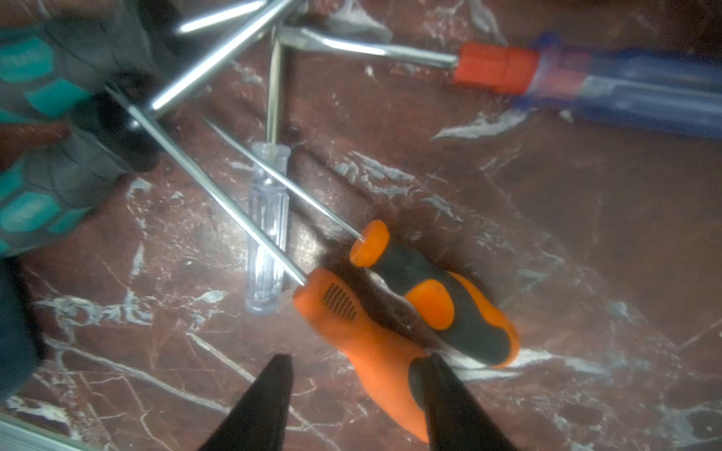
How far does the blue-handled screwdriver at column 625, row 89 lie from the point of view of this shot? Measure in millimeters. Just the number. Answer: 77
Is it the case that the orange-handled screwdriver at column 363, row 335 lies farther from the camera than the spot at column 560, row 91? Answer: yep
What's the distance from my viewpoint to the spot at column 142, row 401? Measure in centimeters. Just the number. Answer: 18
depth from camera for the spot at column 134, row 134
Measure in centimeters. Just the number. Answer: 10
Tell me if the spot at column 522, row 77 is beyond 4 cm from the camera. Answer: yep
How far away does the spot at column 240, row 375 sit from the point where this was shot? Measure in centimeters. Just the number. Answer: 16
